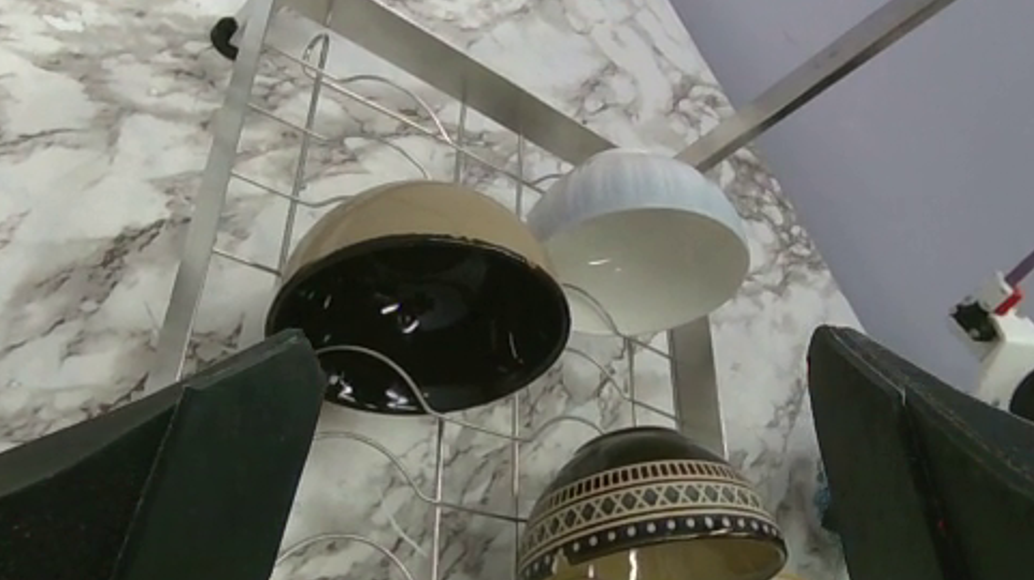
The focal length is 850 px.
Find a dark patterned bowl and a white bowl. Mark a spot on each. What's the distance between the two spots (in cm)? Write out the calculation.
Dark patterned bowl: at (650, 529), depth ≈ 30.4 cm
White bowl: at (645, 241), depth ≈ 40.3 cm
Difference in the image plane ≈ 10.4 cm
Depth difference = 40.3 - 30.4 = 9.9 cm
Distance = √(difference in the image plane² + depth difference²) = √(10.4² + 9.9²) = 14.4 cm
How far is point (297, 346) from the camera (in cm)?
14.0
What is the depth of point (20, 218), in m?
0.318
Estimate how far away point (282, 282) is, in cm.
28.3
